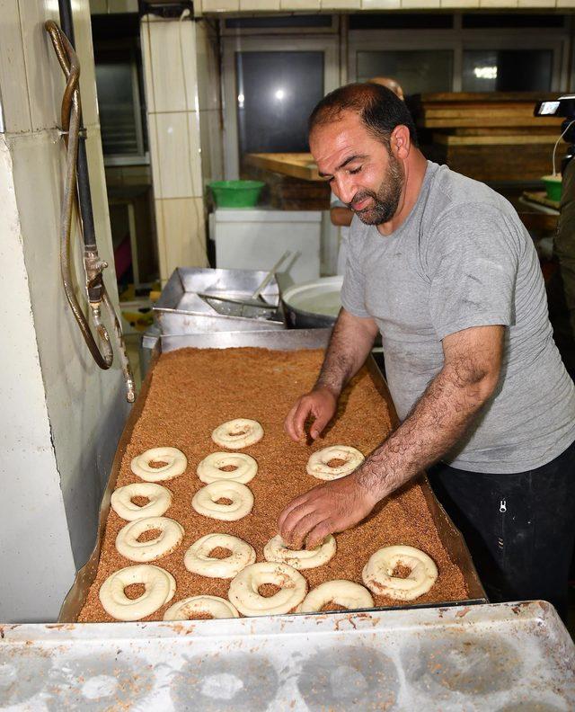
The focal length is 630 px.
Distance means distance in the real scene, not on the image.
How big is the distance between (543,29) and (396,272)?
4.16 meters

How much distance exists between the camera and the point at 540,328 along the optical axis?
1.71 metres

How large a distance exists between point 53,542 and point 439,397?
45.1 inches

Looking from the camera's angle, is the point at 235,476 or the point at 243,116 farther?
the point at 243,116

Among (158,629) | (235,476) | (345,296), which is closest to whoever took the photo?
(158,629)

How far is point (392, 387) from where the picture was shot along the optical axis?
2.04 metres

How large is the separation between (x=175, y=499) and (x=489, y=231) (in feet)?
3.58

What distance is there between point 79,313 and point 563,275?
1894 millimetres

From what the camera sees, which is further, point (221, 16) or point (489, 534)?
point (221, 16)

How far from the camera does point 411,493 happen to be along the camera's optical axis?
66.7 inches

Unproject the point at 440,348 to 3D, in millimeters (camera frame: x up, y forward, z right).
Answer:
(22, 1771, 434)

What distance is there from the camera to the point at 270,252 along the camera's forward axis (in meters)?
4.14

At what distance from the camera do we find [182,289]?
346cm

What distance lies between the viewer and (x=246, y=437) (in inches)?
79.4

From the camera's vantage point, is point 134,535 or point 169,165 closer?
point 134,535

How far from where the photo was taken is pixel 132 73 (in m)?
5.54

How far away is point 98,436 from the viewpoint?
212cm

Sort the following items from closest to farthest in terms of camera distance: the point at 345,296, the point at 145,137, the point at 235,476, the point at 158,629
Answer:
the point at 158,629 → the point at 235,476 → the point at 345,296 → the point at 145,137

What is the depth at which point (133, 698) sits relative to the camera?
0.94m

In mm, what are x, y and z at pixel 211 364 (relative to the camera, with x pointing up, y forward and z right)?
(-36, 2633, -320)

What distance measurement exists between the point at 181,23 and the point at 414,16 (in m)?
1.92

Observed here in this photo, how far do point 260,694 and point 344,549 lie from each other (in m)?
0.61

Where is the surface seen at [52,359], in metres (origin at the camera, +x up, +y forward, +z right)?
(-0.01, 1.66, -0.63)
